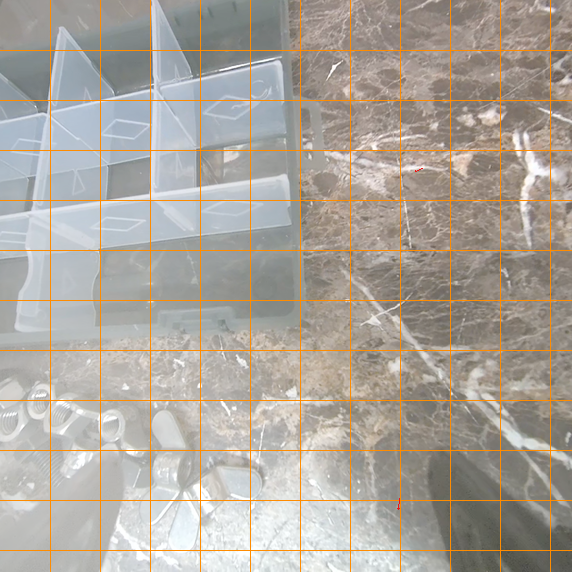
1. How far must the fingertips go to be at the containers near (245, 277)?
0.130 metres
